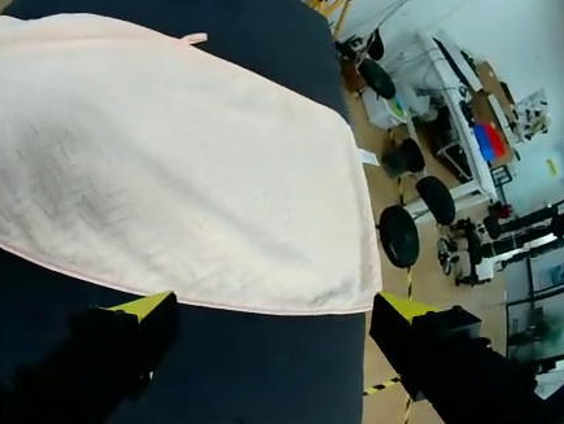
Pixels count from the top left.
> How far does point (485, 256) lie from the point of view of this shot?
It's about 2.13m away.
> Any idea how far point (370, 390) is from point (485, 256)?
Around 1.83m.
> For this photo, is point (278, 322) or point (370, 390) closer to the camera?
Closer: point (278, 322)
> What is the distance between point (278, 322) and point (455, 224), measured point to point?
Around 2.78m.
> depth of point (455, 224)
It's about 2.42m away.
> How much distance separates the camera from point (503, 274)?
It's about 3.43m away.
